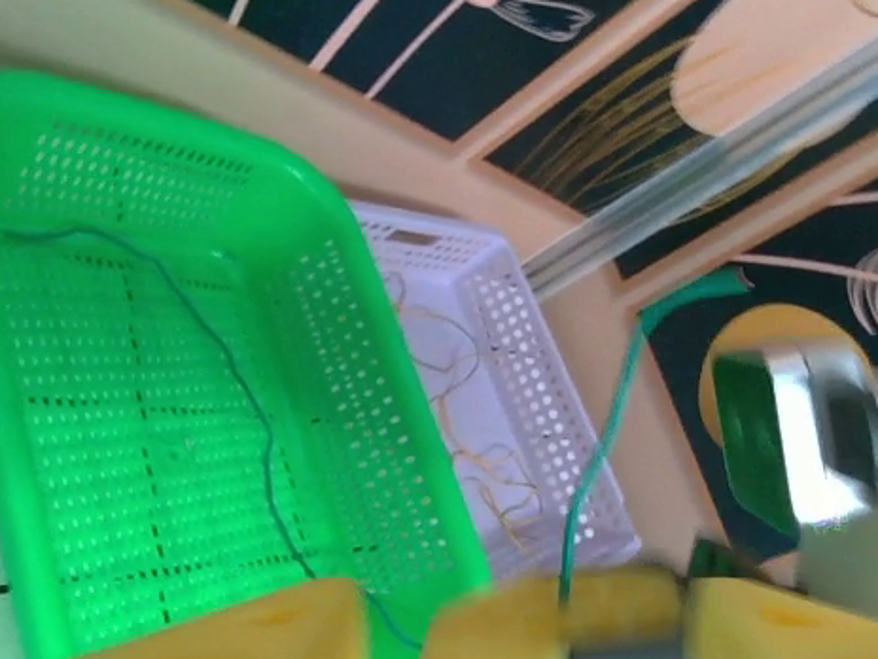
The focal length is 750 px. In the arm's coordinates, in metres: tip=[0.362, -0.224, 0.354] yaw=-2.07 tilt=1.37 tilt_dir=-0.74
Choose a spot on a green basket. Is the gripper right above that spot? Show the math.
Green basket: at (123, 438)
Going straight down, the gripper lands: below the picture
Gap right in the picture: about 0.036 m
Gap up in the picture: about 0.224 m
Picture right, in the arm's axes = (cos(yaw), sin(yaw)) = (cos(-2.07), sin(-2.07)) = (-0.479, -0.878)
Picture up, in the arm's axes = (-sin(yaw), cos(yaw)) = (0.878, -0.479)
Move = gap right * picture right + gap up * picture up = 0.036 * (-0.479, -0.878) + 0.224 * (0.878, -0.479) = (0.179, -0.139) m
Goal = tip + move = (0.362, -0.224) + (0.179, -0.139) = (0.541, -0.363) m
Distance to move = sqrt(0.179^2 + (-0.139)^2) = 0.227 m
Lined up (within 0.02 m)? 0.227 >= 0.02, so no
